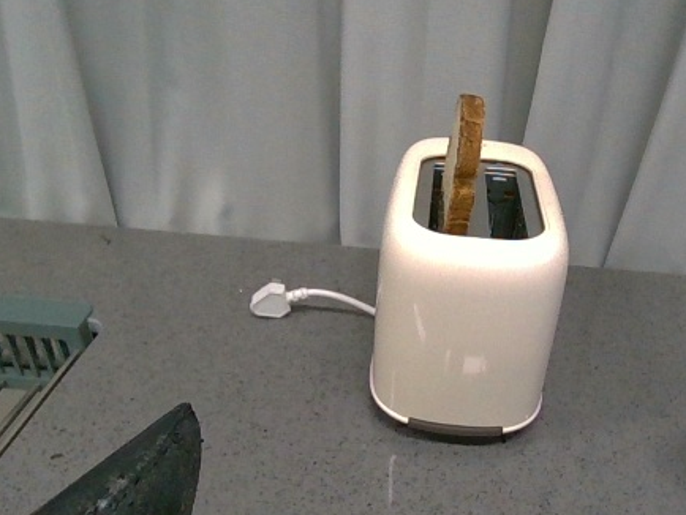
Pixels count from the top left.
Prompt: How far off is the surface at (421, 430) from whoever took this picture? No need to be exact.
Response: About 479 millimeters.

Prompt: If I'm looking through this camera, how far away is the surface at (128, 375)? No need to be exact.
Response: About 546 millimeters.

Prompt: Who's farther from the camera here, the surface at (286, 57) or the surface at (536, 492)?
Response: The surface at (286, 57).

